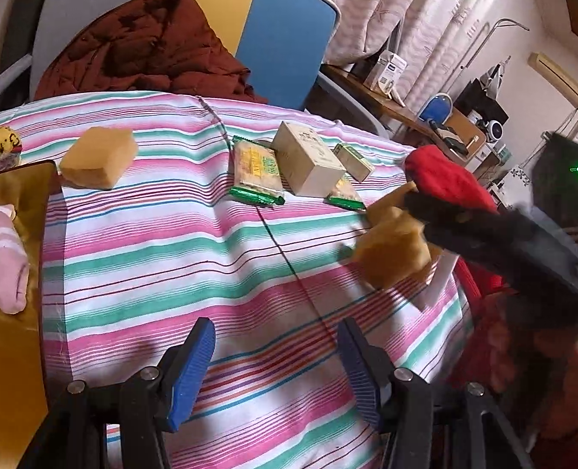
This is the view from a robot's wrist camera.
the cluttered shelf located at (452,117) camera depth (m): 1.816
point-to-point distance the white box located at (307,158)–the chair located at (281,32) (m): 0.825
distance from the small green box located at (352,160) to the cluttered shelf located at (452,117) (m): 2.145
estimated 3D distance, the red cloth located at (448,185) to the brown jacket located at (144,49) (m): 0.846
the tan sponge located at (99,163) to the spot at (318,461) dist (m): 0.299
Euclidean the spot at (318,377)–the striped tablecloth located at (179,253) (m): 0.145
